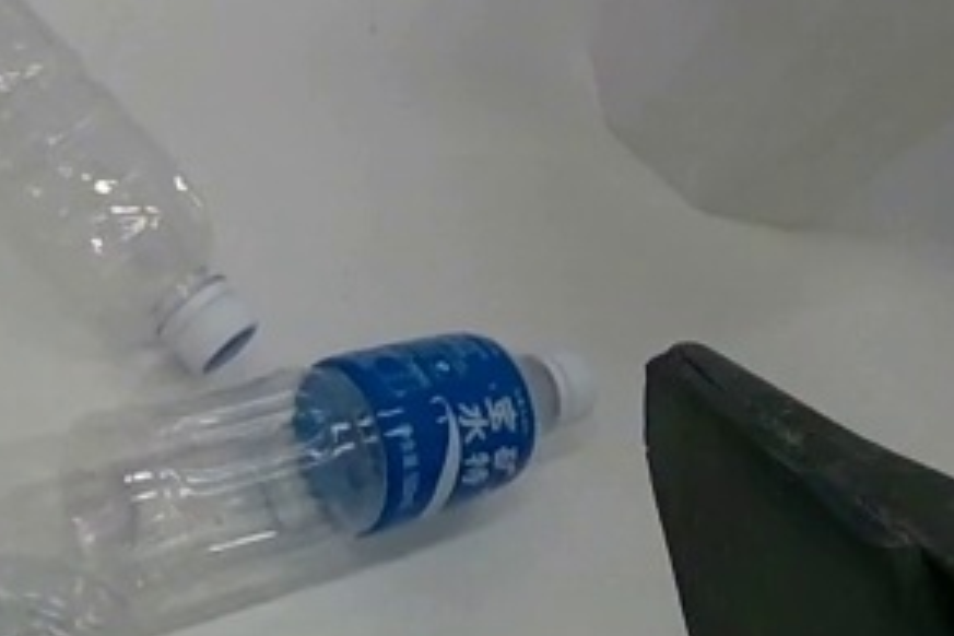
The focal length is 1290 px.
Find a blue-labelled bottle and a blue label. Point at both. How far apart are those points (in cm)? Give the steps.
Blue-labelled bottle: at (211, 503), depth ≈ 45.7 cm
Blue label: at (450, 404), depth ≈ 44.8 cm
Difference in the image plane ≈ 9.2 cm
Depth difference = 45.7 − 44.8 = 0.9 cm
Straight-line distance = √(difference in the image plane² + depth difference²) = √(9.2² + 0.9²) = 9.2 cm
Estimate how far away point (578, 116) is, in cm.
66.0
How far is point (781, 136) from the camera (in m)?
0.599
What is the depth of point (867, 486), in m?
0.097
